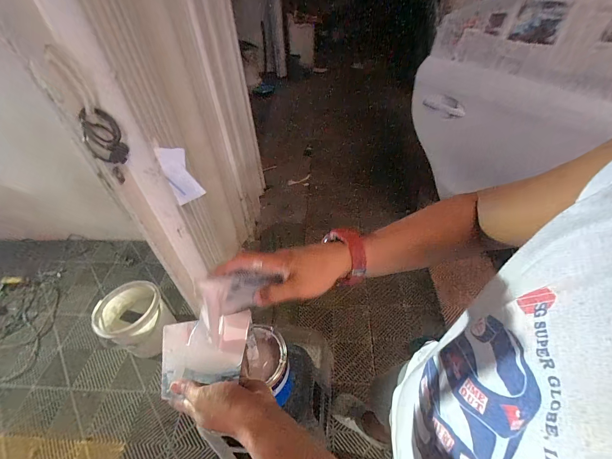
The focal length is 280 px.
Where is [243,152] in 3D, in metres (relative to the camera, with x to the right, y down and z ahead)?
(-0.399, -0.491, 1.819)

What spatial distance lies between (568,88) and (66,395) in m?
2.668

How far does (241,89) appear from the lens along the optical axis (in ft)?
5.025

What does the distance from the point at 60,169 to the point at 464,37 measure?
7.225 feet

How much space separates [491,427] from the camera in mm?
257

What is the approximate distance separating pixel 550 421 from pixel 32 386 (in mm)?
2000

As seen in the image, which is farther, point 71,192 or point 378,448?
point 71,192

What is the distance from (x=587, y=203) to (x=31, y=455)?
6.348 ft

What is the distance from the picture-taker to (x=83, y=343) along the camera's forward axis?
1.521 meters

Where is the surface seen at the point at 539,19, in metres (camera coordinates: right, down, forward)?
(0.941, -0.848, 1.149)

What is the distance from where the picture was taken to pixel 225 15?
122.6cm

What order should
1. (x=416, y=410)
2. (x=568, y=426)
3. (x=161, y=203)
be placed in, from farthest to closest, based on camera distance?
(x=161, y=203) → (x=416, y=410) → (x=568, y=426)

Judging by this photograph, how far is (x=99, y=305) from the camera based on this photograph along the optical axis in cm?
135.8

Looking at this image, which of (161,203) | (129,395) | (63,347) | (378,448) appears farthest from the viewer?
(63,347)

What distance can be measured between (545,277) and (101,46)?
0.820 m

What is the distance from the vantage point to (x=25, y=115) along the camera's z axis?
1.370 metres

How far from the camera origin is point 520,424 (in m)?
0.226

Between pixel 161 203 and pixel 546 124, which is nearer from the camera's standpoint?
pixel 161 203

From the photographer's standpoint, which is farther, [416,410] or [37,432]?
[37,432]

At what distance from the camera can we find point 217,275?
0.304 m

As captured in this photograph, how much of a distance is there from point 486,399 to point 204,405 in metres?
0.294

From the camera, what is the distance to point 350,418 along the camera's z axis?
3.992 ft

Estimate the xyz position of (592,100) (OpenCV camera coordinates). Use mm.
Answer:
(1222, -549, 1215)
